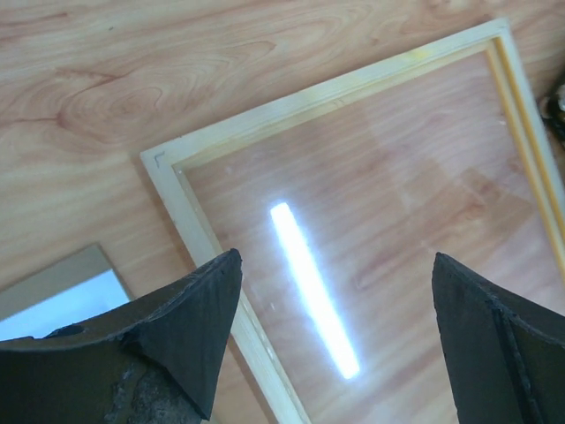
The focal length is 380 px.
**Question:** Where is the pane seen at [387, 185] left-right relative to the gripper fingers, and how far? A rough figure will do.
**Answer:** right by 0.04 m

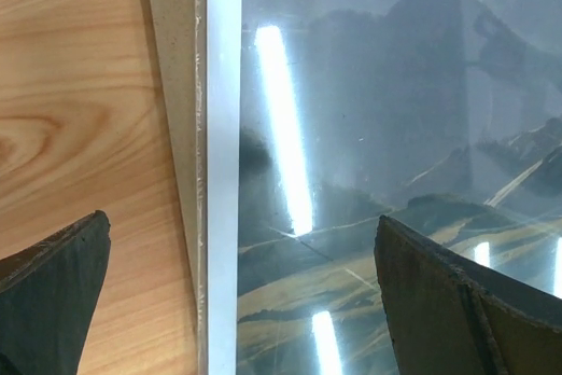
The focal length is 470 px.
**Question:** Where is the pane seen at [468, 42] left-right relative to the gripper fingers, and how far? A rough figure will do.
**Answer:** right by 0.10 m

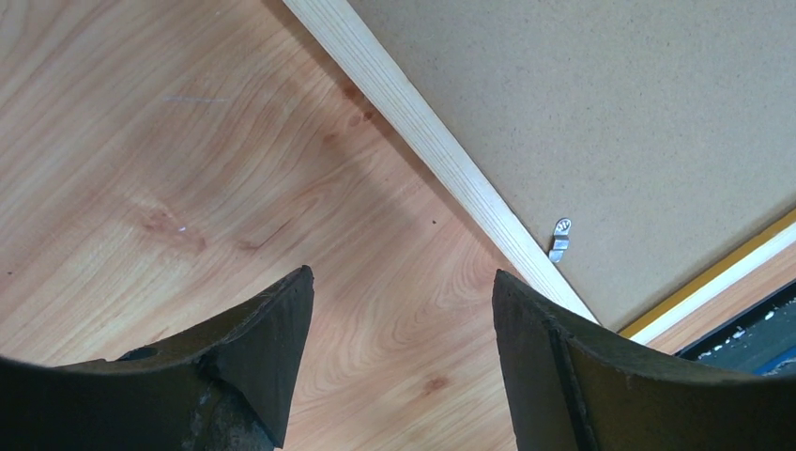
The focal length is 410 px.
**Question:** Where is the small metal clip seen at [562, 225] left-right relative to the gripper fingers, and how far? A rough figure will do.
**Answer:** right by 0.08 m

